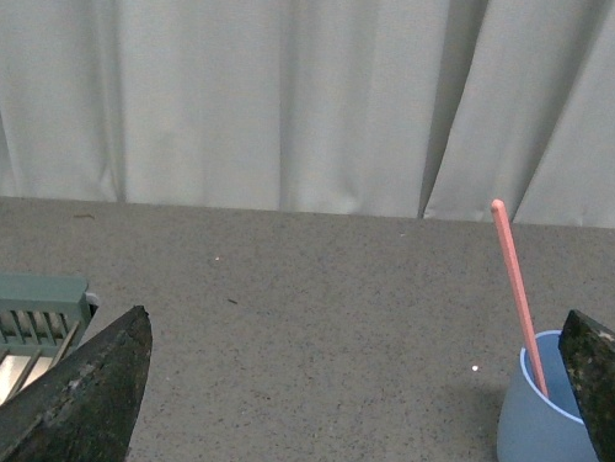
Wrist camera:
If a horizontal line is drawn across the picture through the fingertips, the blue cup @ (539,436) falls below it.
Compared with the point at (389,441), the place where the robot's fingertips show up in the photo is higher.
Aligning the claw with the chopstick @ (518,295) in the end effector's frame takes 116 mm right and 106 mm down.
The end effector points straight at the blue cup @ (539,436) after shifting 141 mm right and 200 mm down.
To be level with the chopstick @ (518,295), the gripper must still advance 155 mm.
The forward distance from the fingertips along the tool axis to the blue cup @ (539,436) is 129 mm.
